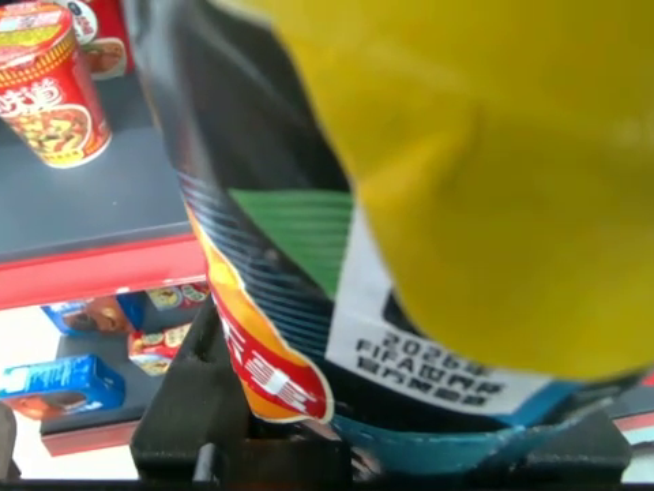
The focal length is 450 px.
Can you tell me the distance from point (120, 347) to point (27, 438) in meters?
0.164

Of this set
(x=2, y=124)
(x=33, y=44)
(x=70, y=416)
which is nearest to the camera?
(x=33, y=44)

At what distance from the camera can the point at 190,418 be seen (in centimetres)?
6.8

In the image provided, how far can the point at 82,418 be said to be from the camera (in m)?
0.554

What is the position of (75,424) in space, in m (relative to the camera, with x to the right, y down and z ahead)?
(-0.323, 0.230, 0.554)

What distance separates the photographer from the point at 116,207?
330mm

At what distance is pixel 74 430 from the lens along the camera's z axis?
55.1 cm

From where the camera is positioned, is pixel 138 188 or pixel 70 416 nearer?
pixel 138 188

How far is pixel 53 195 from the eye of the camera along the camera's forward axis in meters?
0.340

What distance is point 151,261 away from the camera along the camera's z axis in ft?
1.040

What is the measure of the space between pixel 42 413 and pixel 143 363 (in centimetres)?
14.3

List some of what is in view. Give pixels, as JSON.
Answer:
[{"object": "yellow packet", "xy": [492, 177]}]

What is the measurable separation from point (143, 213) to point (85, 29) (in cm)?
19.0

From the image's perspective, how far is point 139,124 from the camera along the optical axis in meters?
0.386

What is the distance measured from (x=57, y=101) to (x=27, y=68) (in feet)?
0.098

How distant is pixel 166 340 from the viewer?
555 millimetres

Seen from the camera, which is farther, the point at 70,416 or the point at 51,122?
the point at 70,416

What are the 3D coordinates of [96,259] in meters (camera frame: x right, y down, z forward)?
(-0.164, 0.010, 0.311)
